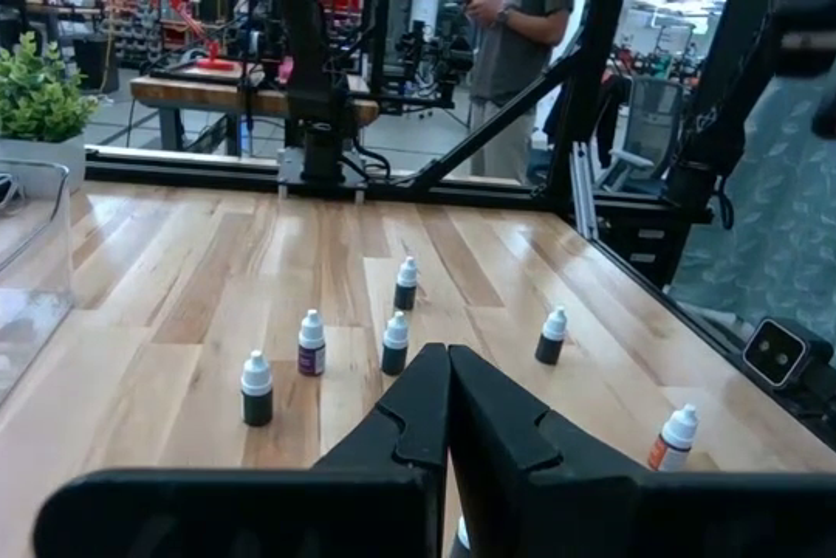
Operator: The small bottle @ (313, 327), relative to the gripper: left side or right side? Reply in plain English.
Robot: In the photo, the small bottle @ (313, 327) is found to the left of the gripper.
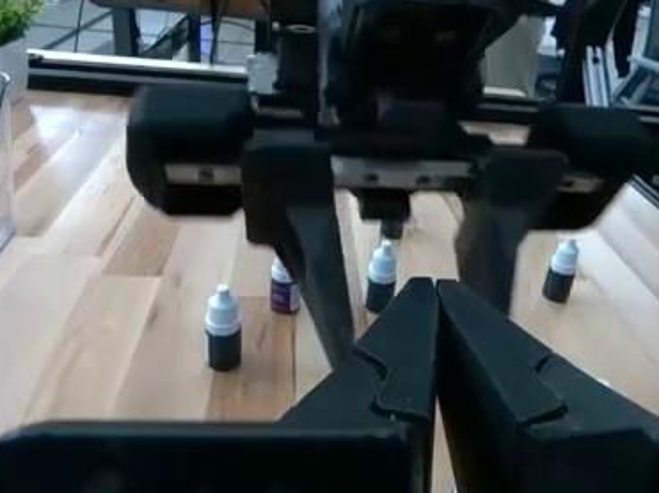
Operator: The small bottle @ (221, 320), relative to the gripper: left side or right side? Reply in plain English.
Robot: In the photo, the small bottle @ (221, 320) is found to the left of the gripper.
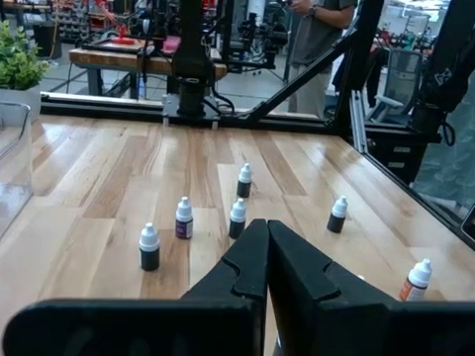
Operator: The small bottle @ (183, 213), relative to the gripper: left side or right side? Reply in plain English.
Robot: In the photo, the small bottle @ (183, 213) is found to the left of the gripper.
